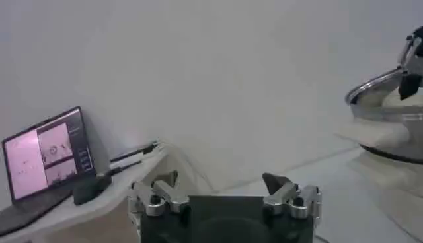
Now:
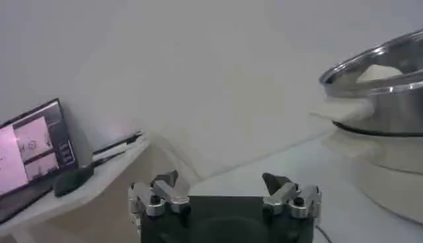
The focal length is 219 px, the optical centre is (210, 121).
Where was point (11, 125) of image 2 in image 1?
[35, 130]
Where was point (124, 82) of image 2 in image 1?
[143, 92]
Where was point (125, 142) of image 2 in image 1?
[142, 151]
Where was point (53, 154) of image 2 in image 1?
[72, 160]
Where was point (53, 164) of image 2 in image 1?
[72, 170]
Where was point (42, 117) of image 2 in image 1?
[64, 124]
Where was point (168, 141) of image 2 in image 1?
[184, 152]
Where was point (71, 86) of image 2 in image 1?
[93, 95]
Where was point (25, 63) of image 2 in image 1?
[52, 72]
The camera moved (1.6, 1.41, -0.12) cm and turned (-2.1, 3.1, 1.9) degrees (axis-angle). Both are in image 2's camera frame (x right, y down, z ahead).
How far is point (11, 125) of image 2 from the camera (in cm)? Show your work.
Same point in image 1: (35, 130)
Lens distortion: small
Corrected for the turn = (35, 130) rotated by (2.1, -3.1, -1.9) degrees = (15, 128)
Parallax in x = 15 - 11 = 4 px, too small to triangulate
Estimated depth ~ 77.4 cm
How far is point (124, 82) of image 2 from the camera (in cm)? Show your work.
Same point in image 1: (143, 92)
Lens distortion: small
Corrected for the turn = (143, 92) rotated by (2.1, -3.1, -1.9) degrees = (128, 86)
Parallax in x = 128 - 124 = 4 px, too small to triangulate
Estimated depth ~ 71.4 cm
